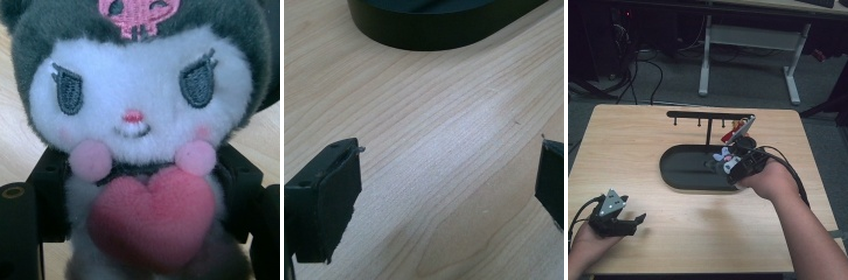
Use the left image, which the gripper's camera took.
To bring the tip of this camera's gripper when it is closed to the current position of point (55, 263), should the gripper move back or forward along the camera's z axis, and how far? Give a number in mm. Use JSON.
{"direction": "forward", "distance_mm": 136}

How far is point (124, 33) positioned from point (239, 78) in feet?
0.094

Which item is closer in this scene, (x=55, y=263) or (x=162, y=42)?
(x=162, y=42)

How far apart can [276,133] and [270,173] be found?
0.037 metres

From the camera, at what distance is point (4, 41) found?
0.744ft

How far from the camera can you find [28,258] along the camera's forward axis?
1.82 inches

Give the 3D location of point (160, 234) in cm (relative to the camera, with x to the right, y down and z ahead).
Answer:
(0.4, 2.1, 5.7)

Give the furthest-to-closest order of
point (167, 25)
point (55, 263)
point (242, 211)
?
point (55, 263)
point (242, 211)
point (167, 25)

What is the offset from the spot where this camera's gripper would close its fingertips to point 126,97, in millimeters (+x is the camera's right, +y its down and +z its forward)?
(-1, -16, -54)

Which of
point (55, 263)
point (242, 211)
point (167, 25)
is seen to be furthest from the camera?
point (55, 263)

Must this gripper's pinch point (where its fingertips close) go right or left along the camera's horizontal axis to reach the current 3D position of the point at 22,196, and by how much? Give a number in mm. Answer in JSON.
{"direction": "left", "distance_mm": 29}

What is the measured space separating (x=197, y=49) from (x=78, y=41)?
27mm

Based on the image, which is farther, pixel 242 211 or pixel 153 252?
pixel 242 211

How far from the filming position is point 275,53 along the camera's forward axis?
0.235 meters

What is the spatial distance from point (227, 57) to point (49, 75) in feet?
0.136

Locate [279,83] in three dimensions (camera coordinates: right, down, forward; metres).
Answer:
(0.121, -0.049, 0.233)

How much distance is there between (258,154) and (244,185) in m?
0.188

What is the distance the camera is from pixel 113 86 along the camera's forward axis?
2.29 inches

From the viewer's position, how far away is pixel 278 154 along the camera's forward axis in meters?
0.246

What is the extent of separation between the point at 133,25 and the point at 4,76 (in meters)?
0.220

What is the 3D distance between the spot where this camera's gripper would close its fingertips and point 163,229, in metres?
0.058

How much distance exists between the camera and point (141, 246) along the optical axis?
5.7 centimetres

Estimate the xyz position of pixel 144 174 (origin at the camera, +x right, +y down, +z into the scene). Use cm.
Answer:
(0.1, 0.9, 6.8)

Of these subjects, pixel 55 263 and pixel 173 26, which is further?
pixel 55 263

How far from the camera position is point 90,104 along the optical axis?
6.0cm

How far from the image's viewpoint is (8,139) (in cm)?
23.6

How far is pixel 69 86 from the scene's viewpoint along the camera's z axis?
0.192 ft
